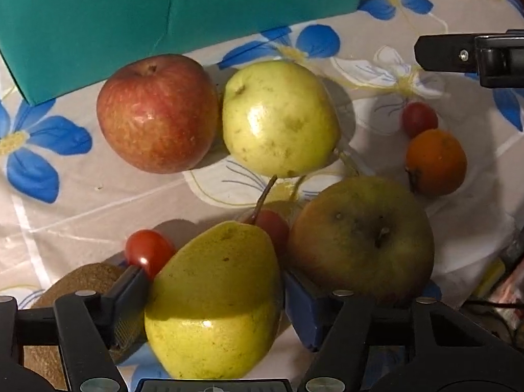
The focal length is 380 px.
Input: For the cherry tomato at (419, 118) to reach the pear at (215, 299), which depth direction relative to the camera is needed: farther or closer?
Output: Closer.
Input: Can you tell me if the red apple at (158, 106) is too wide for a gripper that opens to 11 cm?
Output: No.
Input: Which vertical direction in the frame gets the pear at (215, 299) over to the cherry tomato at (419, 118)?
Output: Up.
